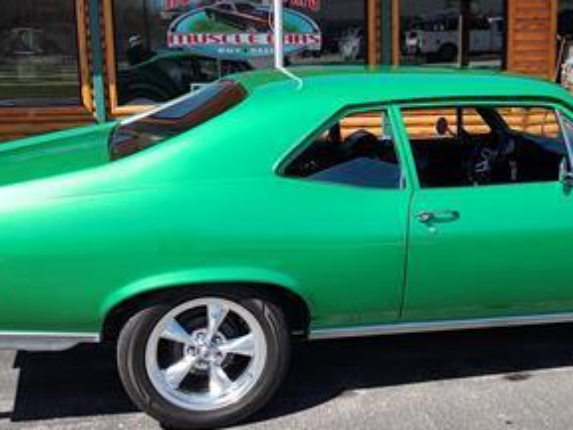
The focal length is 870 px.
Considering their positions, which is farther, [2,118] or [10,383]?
[2,118]

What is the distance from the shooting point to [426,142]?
172 inches

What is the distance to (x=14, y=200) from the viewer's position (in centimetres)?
367

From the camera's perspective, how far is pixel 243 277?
3721 millimetres

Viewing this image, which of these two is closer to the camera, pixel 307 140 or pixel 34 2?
pixel 307 140

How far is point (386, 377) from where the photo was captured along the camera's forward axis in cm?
436

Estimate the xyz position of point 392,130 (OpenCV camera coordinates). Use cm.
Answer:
(49, -39, 401)

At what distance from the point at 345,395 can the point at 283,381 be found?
326mm

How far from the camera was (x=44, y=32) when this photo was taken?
38.0 feet

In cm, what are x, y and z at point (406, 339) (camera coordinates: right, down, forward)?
(68, 71, 490)

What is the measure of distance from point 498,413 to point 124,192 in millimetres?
1902

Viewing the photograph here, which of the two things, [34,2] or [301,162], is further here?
[34,2]

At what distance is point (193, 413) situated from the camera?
383 cm

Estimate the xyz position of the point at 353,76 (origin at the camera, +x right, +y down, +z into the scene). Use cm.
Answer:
(33, -68, 429)

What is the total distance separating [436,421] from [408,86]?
1.55 meters

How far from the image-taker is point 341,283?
12.6ft

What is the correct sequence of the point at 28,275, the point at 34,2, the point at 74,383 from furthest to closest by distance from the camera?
the point at 34,2 > the point at 74,383 > the point at 28,275

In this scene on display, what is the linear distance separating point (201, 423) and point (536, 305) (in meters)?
1.63

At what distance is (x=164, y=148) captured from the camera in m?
3.83

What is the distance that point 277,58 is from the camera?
10.7 meters

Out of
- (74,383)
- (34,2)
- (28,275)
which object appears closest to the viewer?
(28,275)

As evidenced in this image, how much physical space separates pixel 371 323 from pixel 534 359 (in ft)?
3.56

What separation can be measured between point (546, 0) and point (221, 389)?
10.2 meters
